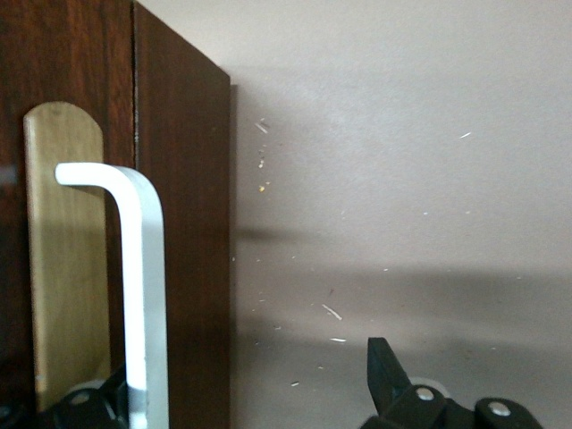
what depth is the spot at pixel (488, 271) at
I need it in cm. Tell me briefly.
About 22.3 cm from the camera.

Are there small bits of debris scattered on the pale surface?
Yes, small flecks and slivers are scattered across it.

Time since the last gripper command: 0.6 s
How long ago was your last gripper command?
The last gripper command was 0.6 s ago.

How far from the camera would you say the white bar handle at (144, 296) is in cm? Tell me briefly.
Depth: 11.2 cm.

Identify the one closer to the camera: the spot at pixel (247, 253) or the spot at pixel (147, 68). Answer in a sentence.
The closer one is the spot at pixel (147, 68).

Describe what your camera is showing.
A dark brown wooden object stands on the left, with a light wood plate and a white, curved bar handle on it. The rest of the view is mostly a plain pale grey surface with shadows and scattered small flecks. Black gripper parts show along the bottom edge.

Range to the spot at pixel (542, 257) in cm? Answer in a sentence.
It's about 21.4 cm away.

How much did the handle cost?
Can't tell from the photo.

